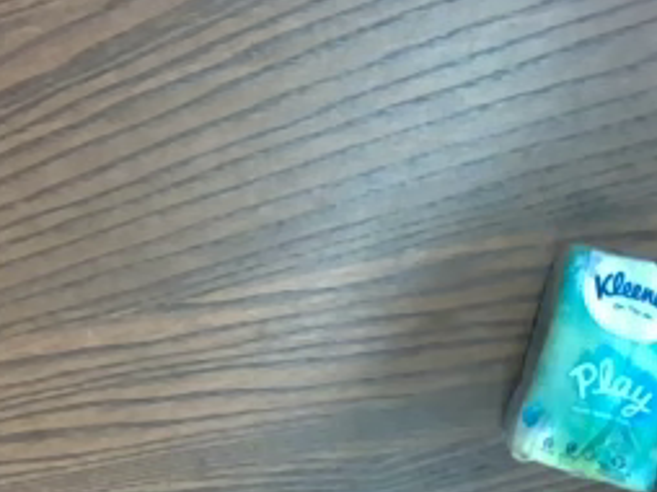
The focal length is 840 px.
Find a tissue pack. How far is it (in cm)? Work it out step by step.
Position in the image: (627, 314)
Opposite edges: (577, 475), (644, 263)
Span in the image = √((644 − 577)² + (475 − 263)²) = 222 px
Physical span ≈ 7.3 cm
Depth = focal length × physical span ÷ span in the image = 840 × 7.3 ÷ 222 = 27.6 cm
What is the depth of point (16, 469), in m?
0.344
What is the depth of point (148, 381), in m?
0.329
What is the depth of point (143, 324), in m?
0.326
